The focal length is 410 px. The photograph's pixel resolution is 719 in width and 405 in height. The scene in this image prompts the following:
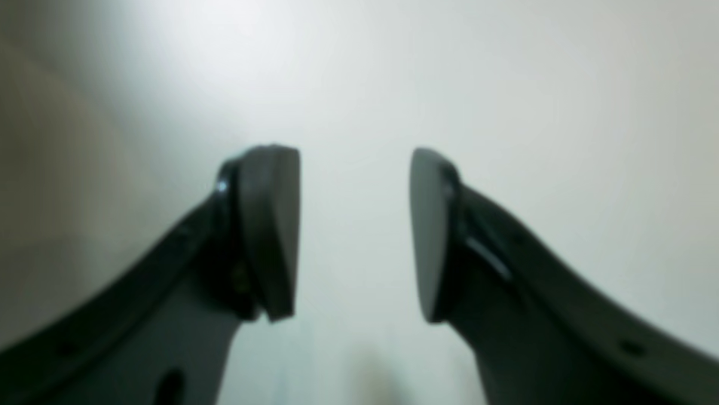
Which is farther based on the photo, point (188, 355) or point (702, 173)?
point (702, 173)

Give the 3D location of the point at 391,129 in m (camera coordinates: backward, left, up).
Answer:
(-0.190, -0.015, 0.034)

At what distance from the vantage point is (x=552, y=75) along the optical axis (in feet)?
0.659

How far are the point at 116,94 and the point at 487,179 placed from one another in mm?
171

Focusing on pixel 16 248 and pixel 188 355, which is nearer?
pixel 188 355

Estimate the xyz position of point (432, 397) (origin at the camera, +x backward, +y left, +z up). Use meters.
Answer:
(-0.174, -0.031, -0.082)

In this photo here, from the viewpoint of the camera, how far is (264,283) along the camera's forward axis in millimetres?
90

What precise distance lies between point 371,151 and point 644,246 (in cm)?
13.3

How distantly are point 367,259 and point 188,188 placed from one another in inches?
3.28

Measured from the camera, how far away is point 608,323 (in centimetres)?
5.9

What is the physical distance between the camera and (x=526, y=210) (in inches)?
7.42

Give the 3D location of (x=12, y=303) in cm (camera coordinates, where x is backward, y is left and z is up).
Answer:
(-16.4, 14.1, -4.1)

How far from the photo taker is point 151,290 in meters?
0.067

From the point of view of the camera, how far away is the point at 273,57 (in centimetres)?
19.2

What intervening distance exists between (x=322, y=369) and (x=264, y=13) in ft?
0.535

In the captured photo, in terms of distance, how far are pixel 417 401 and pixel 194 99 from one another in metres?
0.164

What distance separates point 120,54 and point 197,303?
0.159 metres

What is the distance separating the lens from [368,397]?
0.172 meters

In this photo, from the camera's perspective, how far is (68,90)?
0.181 meters

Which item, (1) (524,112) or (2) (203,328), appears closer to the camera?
(2) (203,328)

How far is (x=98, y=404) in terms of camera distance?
5.2cm
